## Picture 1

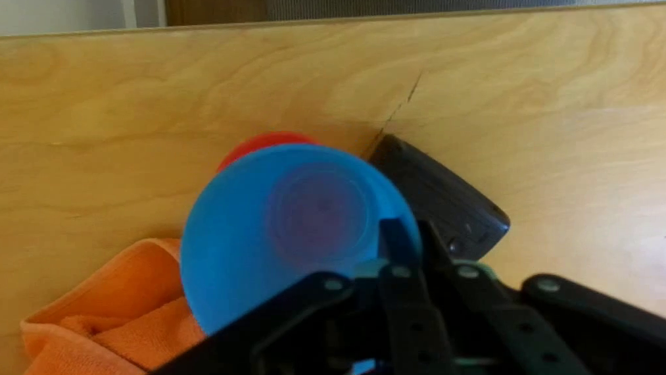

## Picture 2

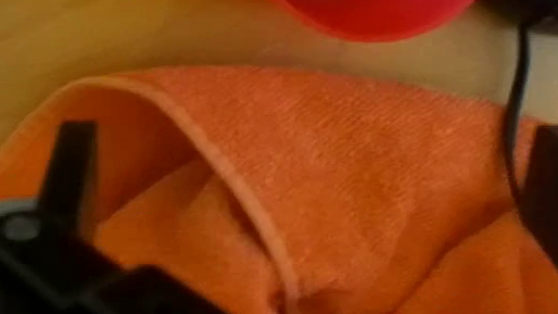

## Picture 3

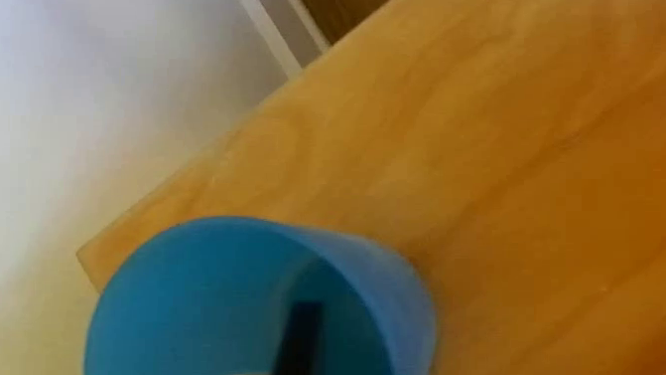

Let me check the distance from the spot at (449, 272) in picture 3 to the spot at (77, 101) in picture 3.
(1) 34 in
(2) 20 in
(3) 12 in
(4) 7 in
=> 3
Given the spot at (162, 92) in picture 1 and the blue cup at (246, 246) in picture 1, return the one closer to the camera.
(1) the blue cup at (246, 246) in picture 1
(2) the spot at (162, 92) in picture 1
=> 1
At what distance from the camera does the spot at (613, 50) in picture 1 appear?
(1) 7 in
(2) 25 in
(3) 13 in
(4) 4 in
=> 3
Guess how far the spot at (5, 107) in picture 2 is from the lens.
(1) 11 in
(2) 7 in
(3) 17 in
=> 1
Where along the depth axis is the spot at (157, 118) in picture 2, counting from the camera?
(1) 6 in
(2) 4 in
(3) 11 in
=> 3
